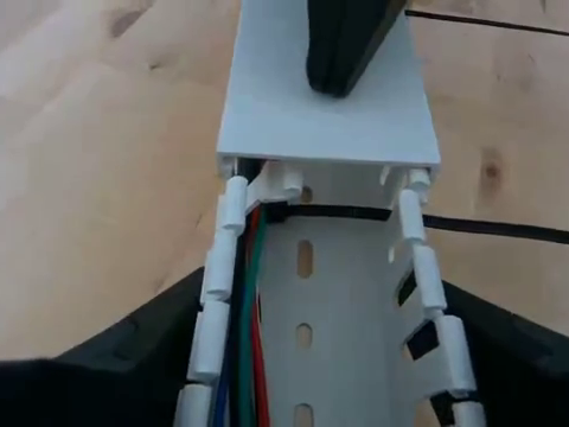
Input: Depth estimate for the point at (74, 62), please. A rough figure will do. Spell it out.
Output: eighteen centimetres
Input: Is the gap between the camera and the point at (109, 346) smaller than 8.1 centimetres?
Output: yes
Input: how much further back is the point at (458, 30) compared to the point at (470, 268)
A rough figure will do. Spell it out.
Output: eight centimetres
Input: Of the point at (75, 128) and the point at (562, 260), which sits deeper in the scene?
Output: the point at (75, 128)
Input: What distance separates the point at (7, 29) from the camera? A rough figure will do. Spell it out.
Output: twenty centimetres
